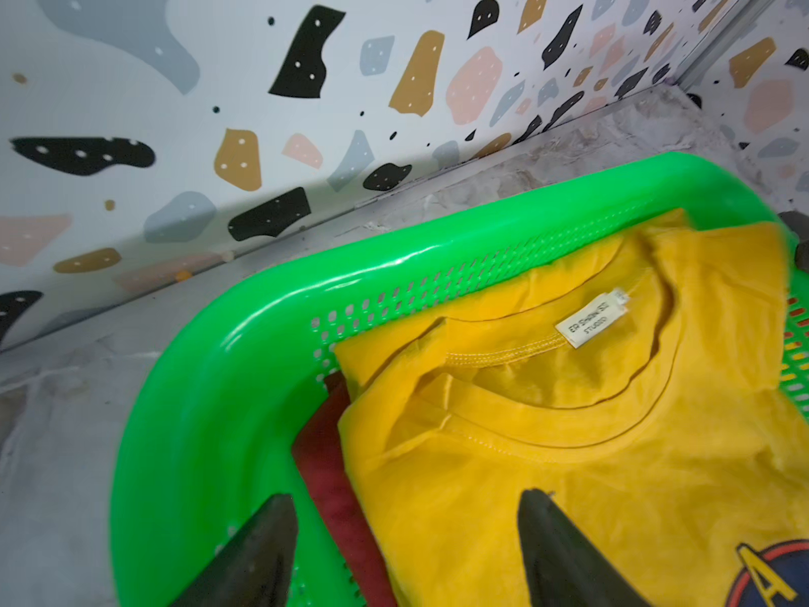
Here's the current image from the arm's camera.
For alignment with the dark red shirt at pixel column 328, row 473, the direction of travel is left.
In the gripper's forward direction, the gap from the tips to the dark red shirt at pixel column 328, row 473 measures four centimetres.
